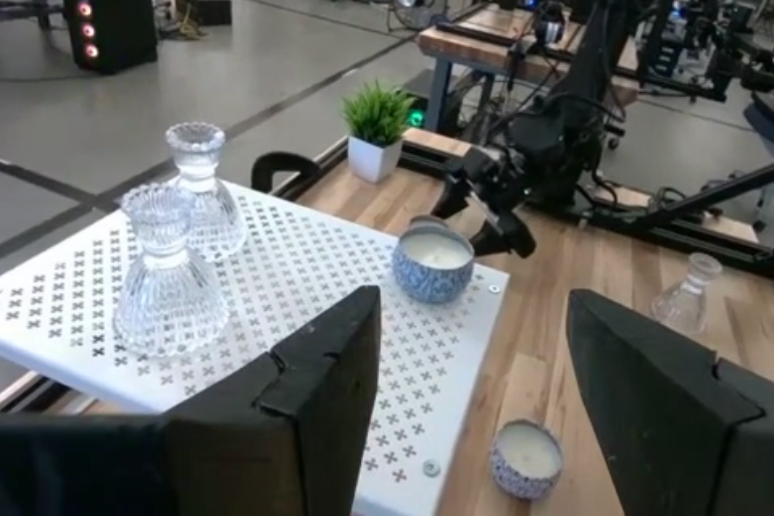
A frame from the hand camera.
How far is it, along the gripper's heading, from the fingertips to the blue-patterned cup @ (434, 257)? [millimetres] Roughly is fine.
About 265 millimetres, forward only.

How far away along the pointing direction is the round patterned candle stick holder @ (216, 236) from the gripper fingertips? [millimetres] Roughly is fine.
I'd say 297 millimetres.

Please say if the round patterned candle stick holder @ (216, 236) is on the left or right of the tool.
My answer: left.

How far to the side of the end effector does the blue-patterned cup @ (434, 257) lie? [millimetres] Roughly is fine.
Should be 7 millimetres left.

